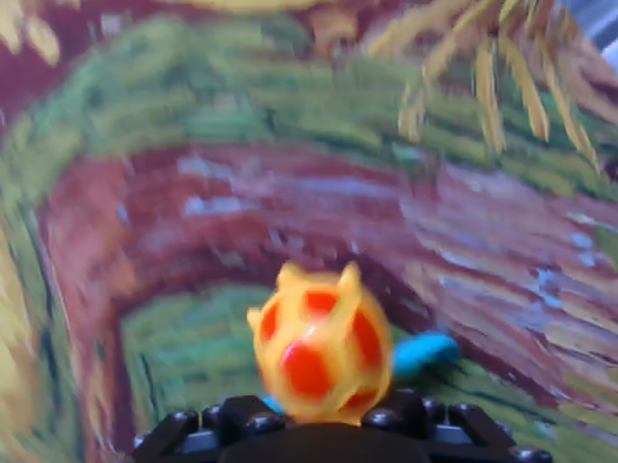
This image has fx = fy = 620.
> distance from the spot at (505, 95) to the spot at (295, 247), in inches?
Just about 5.3 in.
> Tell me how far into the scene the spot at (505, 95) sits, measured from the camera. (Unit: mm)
322 mm from the camera.
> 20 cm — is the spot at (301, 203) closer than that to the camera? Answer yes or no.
No.
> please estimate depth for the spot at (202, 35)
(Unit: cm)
It's about 33.5 cm away.
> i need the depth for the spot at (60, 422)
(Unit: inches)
It's 13.6 in away.
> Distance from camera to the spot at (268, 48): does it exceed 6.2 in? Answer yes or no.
Yes.
